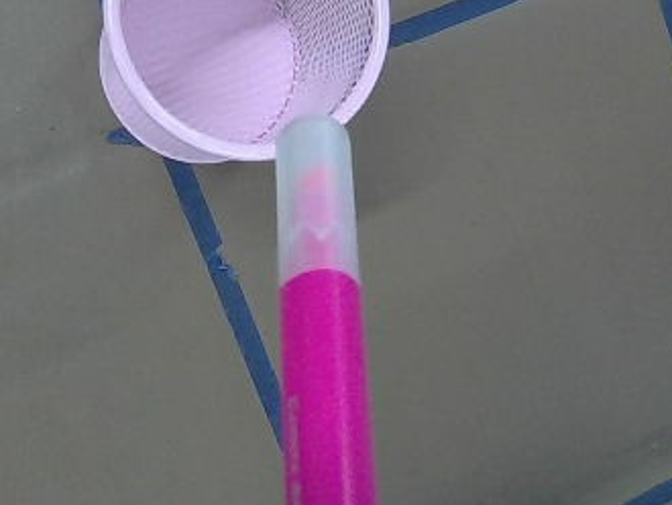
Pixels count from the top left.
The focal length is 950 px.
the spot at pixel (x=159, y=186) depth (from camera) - 15 inches
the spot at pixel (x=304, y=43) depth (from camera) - 15 inches
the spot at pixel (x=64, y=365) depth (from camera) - 15 inches
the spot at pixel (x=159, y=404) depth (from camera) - 15 inches
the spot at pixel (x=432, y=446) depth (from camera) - 17 inches
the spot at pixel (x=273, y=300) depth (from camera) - 16 inches
